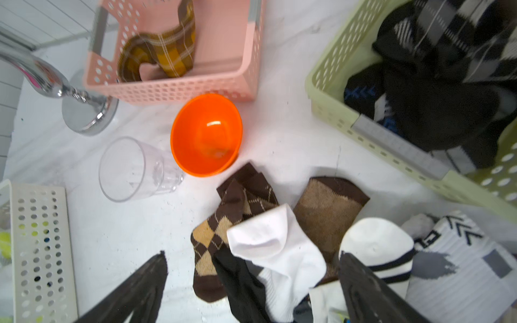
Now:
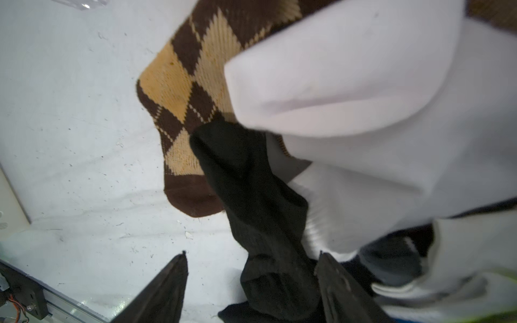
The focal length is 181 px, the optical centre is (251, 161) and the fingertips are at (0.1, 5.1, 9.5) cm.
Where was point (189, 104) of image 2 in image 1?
[211, 240]
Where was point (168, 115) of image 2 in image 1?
[201, 245]
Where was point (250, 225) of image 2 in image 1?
[238, 300]
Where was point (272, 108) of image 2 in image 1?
[243, 247]
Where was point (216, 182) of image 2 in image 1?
[222, 278]
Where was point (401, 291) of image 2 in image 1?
out of view
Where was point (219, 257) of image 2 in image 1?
out of view
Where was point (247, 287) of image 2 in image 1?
out of view
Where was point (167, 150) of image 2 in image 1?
[197, 261]
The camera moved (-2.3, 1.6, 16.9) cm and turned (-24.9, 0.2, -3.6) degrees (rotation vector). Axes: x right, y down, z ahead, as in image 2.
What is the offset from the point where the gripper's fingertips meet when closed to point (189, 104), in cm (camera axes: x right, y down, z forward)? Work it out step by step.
Match in image 1: (211, 240)
Lens distortion: small, but non-square pixels can throw off triangulation
Depth by eye ≈ 11.0 cm
Right of the camera ≈ -3.8 cm
Down from the camera ≈ -3.2 cm
From the fingertips = (right, down, depth) - fingertips = (-3.8, -3.2, 11.0) - (0.1, 5.1, 9.5) = (-3.9, -8.3, 1.5) cm
Between the fingers? no
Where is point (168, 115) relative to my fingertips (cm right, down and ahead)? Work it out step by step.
Match in image 1: (201, 245)
Lens distortion: small, but non-square pixels can throw off triangulation
Depth by eye ≈ 11.7 cm
Right of the camera ≈ -5.3 cm
Down from the camera ≈ -2.8 cm
From the fingertips = (right, down, depth) - fingertips = (-5.3, -2.8, 11.7) - (0.1, 5.1, 9.5) = (-5.4, -7.9, 2.2) cm
Between the fingers? no
